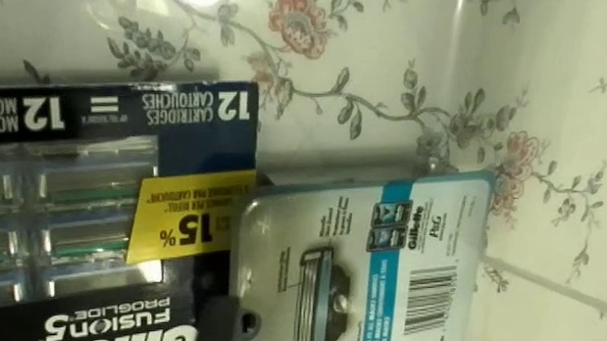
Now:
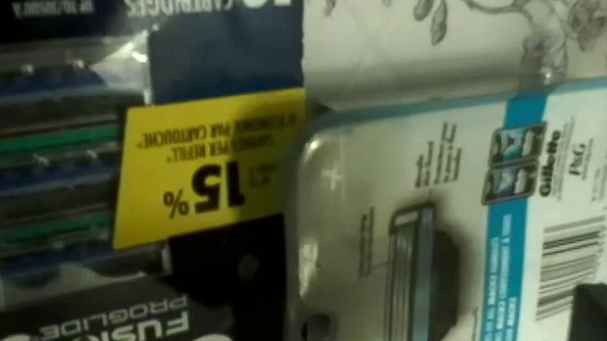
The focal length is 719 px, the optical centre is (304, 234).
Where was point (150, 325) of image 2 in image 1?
[144, 316]
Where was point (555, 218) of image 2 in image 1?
[419, 264]
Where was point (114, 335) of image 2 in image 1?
[120, 320]
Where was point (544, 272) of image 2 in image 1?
[411, 301]
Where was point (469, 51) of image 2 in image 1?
[376, 144]
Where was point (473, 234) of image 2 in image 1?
[359, 270]
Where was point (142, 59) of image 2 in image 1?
[154, 149]
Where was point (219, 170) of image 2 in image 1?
[196, 219]
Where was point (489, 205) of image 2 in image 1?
[371, 252]
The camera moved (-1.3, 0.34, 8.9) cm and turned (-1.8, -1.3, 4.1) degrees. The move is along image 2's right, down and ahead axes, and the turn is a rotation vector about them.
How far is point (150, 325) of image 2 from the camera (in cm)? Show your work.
In image 1: (144, 316)
Lens distortion: small
Corrected for the turn = (144, 316) rotated by (1.8, 1.3, -4.1) degrees = (167, 303)
Disparity in y = 303 − 325 = -22 px
Pixels from centre = 303 − 234 = 69 px
Depth = (focal length × move down − pixels from centre × move ahead) / disparity = (719 × 0.34 − 69 × 8.9) / (-22) = (244.46 − 614.1) / (-22) = -369.64 / (-22) = 16.8 cm
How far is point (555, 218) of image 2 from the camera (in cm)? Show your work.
In image 1: (419, 264)
Lens distortion: small
Corrected for the turn = (419, 264) rotated by (1.8, 1.3, -4.1) degrees = (437, 233)
Disparity in x = 437 − 555 = -118 px
Pixels from centre = 437 − 304 = 133 px
Depth = (focal length × move right − pixels from centre × move ahead) / disparity = (719 × (-1.3) − 133 × 8.9) / (-118) = (-934.7 − 1183.7) / (-118) = -2118.4 / (-118) = 18.0 cm
